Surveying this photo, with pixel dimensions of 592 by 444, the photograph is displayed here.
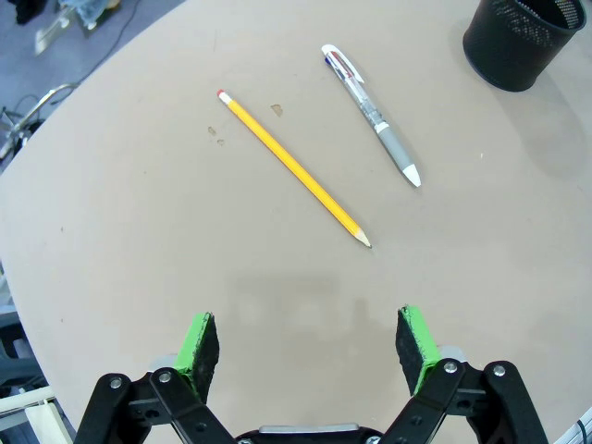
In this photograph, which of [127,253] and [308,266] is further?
[127,253]

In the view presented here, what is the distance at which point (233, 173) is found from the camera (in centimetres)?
26.5

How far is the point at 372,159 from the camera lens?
0.818 feet

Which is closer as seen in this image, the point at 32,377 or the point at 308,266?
the point at 308,266

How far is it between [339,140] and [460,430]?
0.839 ft

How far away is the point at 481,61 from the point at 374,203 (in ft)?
0.523

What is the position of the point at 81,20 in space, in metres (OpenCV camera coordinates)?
(-1.330, -1.282, 1.493)

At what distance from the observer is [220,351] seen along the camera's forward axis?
0.250 meters

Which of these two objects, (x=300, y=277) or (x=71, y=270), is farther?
(x=71, y=270)

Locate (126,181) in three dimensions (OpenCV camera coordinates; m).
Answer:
(-0.156, -0.041, 0.281)

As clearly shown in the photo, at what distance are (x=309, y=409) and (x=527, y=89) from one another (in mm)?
334

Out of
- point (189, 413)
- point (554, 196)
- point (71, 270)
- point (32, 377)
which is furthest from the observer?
point (32, 377)

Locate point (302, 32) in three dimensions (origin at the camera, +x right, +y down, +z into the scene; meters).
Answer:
(0.006, -0.177, 0.272)

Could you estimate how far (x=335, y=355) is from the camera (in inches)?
9.30

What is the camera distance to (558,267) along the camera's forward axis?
215 millimetres

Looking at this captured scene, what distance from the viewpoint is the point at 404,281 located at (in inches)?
9.26

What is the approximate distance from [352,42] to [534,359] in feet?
1.027

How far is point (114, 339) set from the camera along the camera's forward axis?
26.5 cm

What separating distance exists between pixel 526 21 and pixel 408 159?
0.461 ft

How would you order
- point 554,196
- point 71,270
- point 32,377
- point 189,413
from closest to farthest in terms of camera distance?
point 189,413, point 554,196, point 71,270, point 32,377

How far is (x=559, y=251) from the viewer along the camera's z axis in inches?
8.53

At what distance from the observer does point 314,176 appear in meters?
0.255

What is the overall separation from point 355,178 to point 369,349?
12.8 cm
